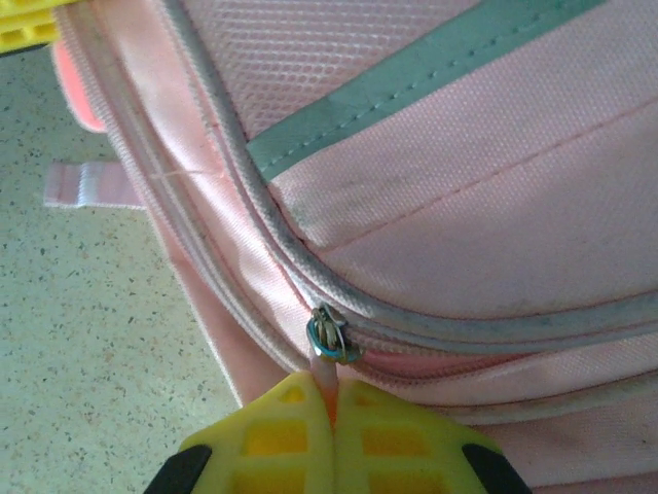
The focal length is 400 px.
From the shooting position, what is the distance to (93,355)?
0.225m

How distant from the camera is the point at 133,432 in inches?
8.50

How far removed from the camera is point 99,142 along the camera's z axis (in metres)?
0.235

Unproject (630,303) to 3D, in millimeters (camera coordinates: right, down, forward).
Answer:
(57, 10, 76)

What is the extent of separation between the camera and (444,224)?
0.077m

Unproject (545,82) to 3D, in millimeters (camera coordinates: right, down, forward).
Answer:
(36, -28, 66)

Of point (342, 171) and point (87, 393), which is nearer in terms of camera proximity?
point (342, 171)

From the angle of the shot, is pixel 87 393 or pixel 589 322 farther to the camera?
pixel 87 393

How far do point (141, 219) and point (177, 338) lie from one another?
0.069 meters

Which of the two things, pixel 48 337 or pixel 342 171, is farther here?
pixel 48 337

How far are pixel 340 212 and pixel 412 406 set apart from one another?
1.56 inches

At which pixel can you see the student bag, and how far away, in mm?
[463,216], 76 mm

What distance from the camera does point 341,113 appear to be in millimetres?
75

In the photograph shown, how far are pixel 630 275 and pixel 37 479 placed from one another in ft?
0.968

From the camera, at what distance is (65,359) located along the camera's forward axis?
0.228 m

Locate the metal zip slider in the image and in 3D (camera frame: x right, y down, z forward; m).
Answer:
(331,338), at (0.000, 0.019, 0.089)

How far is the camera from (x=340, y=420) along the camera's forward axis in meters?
0.071

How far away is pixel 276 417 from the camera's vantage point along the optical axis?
73 millimetres

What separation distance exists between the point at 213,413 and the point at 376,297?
0.159 m
